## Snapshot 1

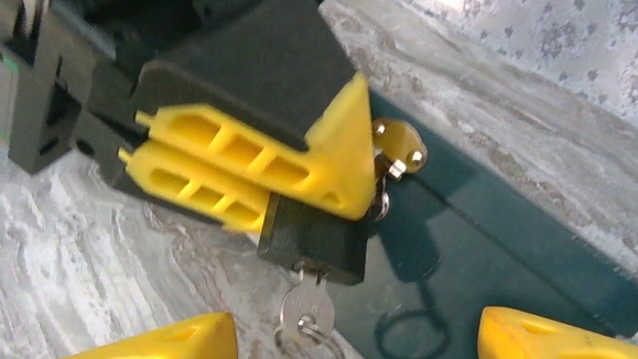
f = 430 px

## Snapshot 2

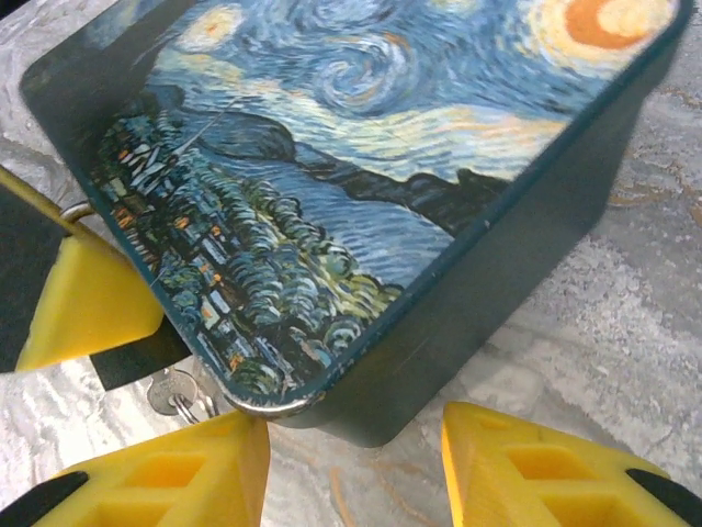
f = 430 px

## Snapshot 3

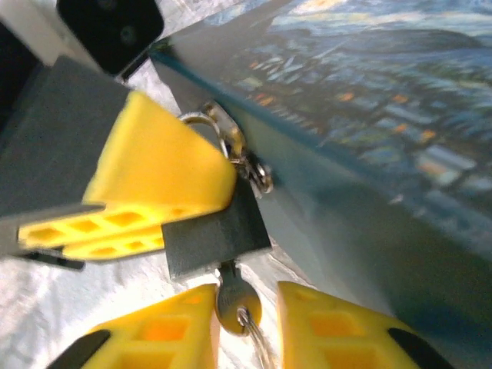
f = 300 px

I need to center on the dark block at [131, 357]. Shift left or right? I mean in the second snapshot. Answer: left
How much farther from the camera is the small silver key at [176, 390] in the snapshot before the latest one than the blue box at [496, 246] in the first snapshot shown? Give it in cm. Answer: 5 cm
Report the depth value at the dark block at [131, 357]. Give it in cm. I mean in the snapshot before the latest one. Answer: 12 cm
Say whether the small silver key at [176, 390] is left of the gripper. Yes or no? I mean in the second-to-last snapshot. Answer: yes
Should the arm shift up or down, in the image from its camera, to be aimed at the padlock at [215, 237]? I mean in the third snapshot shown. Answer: up
